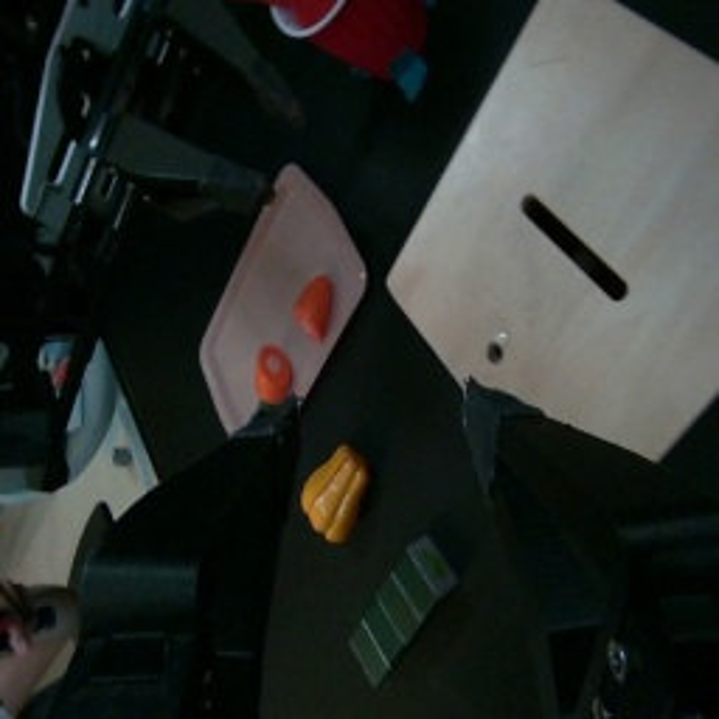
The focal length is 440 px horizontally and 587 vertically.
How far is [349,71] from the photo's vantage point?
42.2 centimetres

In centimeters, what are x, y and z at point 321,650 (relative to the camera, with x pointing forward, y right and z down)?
(40.5, -3.7, 20.3)

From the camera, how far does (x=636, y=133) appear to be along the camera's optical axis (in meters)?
0.193

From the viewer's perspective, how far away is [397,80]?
378 mm

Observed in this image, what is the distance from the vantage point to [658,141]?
0.188 metres

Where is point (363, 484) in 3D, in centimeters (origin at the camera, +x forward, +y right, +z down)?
(37.6, 0.1, 8.1)

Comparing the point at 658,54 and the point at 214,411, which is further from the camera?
the point at 214,411

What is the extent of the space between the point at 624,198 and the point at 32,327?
96.8 cm

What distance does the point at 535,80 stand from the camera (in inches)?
8.58

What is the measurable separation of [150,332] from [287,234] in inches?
11.14

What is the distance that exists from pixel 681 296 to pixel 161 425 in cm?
58.0

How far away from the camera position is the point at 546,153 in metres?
0.215

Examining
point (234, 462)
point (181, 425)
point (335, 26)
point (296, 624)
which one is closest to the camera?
point (234, 462)

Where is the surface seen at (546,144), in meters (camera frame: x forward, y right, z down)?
(0.215, 0.090, -0.078)

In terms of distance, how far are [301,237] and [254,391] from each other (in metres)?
0.135

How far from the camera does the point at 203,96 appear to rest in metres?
0.570

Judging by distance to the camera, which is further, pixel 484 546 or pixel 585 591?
pixel 484 546

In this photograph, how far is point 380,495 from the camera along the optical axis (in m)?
0.377

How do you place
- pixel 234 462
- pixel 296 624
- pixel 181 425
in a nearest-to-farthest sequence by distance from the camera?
pixel 234 462 → pixel 296 624 → pixel 181 425

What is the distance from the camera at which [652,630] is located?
0.224 ft

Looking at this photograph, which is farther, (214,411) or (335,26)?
(214,411)

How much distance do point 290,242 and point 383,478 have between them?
0.205m

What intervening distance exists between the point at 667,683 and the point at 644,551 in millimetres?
14
